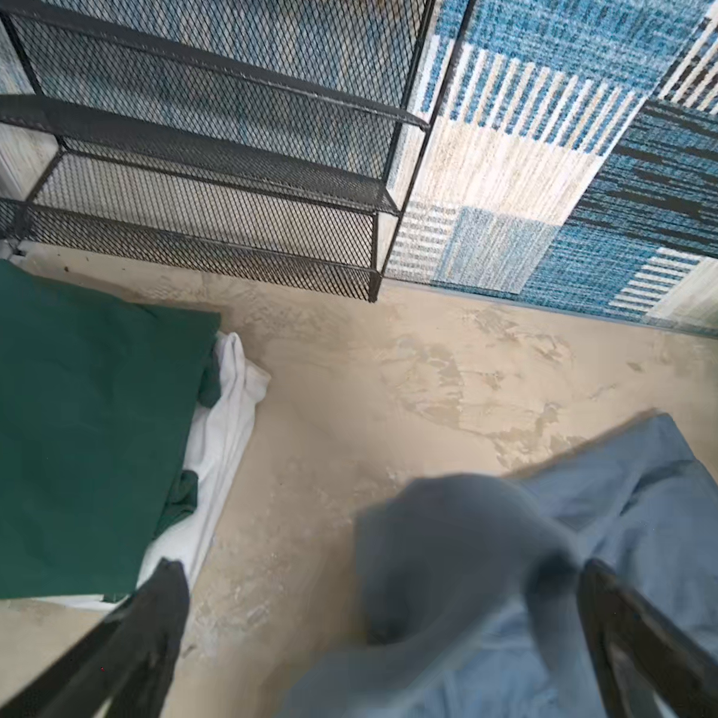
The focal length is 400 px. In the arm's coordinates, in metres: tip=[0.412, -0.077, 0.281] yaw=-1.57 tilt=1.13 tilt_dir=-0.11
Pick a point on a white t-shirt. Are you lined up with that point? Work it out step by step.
White t-shirt: pixel (229, 422)
Spot straight below the gripper: (299, 643)
Offset right in the image ≈ -0.080 m
Offset up in the image ≈ 0.148 m
Image right, in the arm's axes = (cos(yaw), sin(yaw)) = (cos(-1.57), sin(-1.57)) = (0.001, -1.000)
Image up, in the arm's axes = (-sin(yaw), cos(yaw)) = (1.000, 0.001)
Move = offset right · image right + offset up · image up = -0.080 · (0.001, -1.000) + 0.148 · (1.000, 0.001) = (0.148, 0.080) m
New position = tip + move = (0.412, -0.077) + (0.148, 0.080) = (0.560, 0.003) m
Length of the move = √(0.148² + 0.080²) = 0.168 m
Lined up (within 0.02 m)? 0.168 ≥ 0.02, so no
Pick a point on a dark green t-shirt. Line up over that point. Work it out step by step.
Dark green t-shirt: pixel (5, 435)
Spot straight below the gripper: (299, 643)
Offset right in the image ≈ -0.226 m
Offset up in the image ≈ 0.112 m
Image right, in the arm's axes = (cos(yaw), sin(yaw)) = (cos(-1.57), sin(-1.57)) = (0.001, -1.000)
Image up, in the arm's axes = (-sin(yaw), cos(yaw)) = (1.000, 0.001)
Move = offset right · image right + offset up · image up = -0.226 · (0.001, -1.000) + 0.112 · (1.000, 0.001) = (0.112, 0.226) m
New position = tip + move = (0.412, -0.077) + (0.112, 0.226) = (0.524, 0.149) m
Length of the move = √(0.112² + 0.226²) = 0.252 m
Lined up before the move (within 0.02 m)? 0.252 ≥ 0.02, so no
